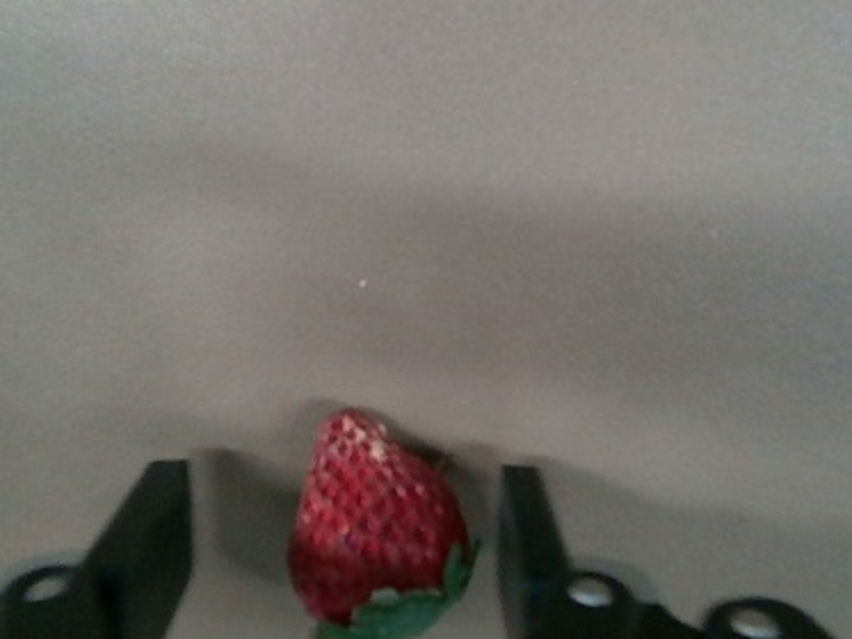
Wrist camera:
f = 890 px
* **the strawberry side-to-side offset:** right by 0.7 centimeters
